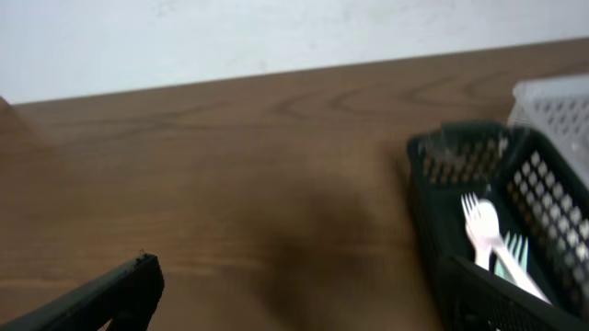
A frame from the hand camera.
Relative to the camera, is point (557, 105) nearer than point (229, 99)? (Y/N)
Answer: Y
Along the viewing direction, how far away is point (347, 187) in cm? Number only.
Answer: 36.6
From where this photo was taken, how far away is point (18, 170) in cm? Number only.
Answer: 44.5
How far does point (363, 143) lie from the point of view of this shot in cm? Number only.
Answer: 40.6
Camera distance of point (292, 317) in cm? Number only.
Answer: 28.0
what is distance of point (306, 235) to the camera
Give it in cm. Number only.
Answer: 33.0
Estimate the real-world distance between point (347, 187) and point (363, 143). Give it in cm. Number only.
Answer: 7.5
